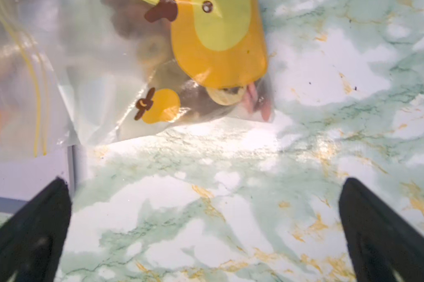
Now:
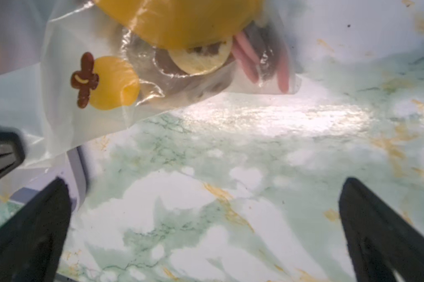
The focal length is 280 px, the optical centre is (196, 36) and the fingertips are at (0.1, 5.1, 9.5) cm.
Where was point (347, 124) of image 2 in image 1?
[300, 143]
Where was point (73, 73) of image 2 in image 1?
[139, 99]
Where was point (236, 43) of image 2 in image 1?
[248, 88]
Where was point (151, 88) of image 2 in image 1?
[190, 111]
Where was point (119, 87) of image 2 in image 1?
[164, 110]
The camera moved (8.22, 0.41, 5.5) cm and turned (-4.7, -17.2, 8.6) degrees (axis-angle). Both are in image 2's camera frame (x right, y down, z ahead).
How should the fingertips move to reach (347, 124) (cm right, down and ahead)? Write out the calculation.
Match in image 1: (300, 143)
Lens distortion: small
Corrected for the turn = (300, 143) rotated by (4.7, 17.2, -8.6) degrees = (423, 109)
Shift in x = 423 - 347 = 76 px
Pixels from centre = 423 - 196 = 227 px
Depth = (focal length * move right - pixels from centre * move ahead) / shift = (280 * 8.22 - 227 * 5.5) / 76 = (2301.6 - 1248.5) / 76 = 1053.1 / 76 = 13.9 cm
Right of the camera ~ 7.5 cm
Down from the camera ~ 4.1 cm
From the fingertips = (right, down, depth) - fingertips = (7.5, 4.1, 13.9) - (0.1, 5.1, 9.5) = (7.4, -1.0, 4.4) cm
If I closed now, would that point be between the fingertips? no
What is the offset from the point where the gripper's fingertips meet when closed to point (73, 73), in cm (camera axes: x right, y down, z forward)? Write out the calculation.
Match in image 1: (139, 99)
Lens distortion: small
Corrected for the turn = (139, 99) rotated by (4.7, 17.2, -8.6) degrees = (232, 76)
Shift in x = 232 - 73 = 159 px
Pixels from centre = 232 - 196 = 36 px
Depth = (focal length * move right - pixels from centre * move ahead) / shift = (280 * 8.22 - 36 * 5.5) / 159 = (2301.6 - 198) / 159 = 2103.6 / 159 = 13.2 cm
Right of the camera = (x - centre x) * depth / focal length = (73 - 196) * 13.2 / 280 = -5.8 cm
Down from the camera = (y - centre y) * depth / focal length = (73 - 36) * 13.2 / 280 = 1.7 cm
From the fingertips = (right, down, depth) - fingertips = (-5.8, 1.7, 13.2) - (0.1, 5.1, 9.5) = (-5.9, -3.4, 3.7) cm
If I closed now, would that point be between the fingertips? no
